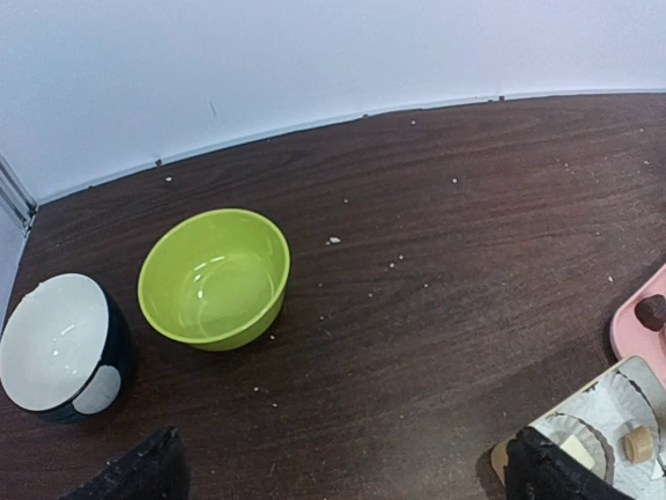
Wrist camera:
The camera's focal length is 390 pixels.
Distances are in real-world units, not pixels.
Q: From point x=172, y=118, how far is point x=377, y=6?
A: 0.273 metres
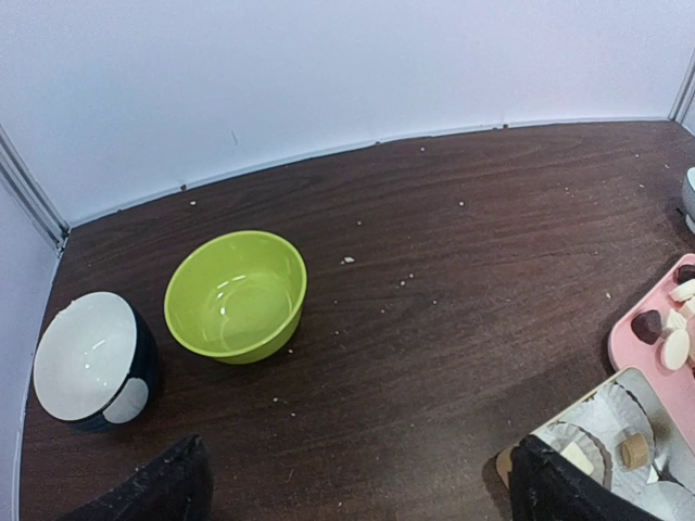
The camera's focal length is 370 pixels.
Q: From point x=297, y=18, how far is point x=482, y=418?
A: 0.427 metres
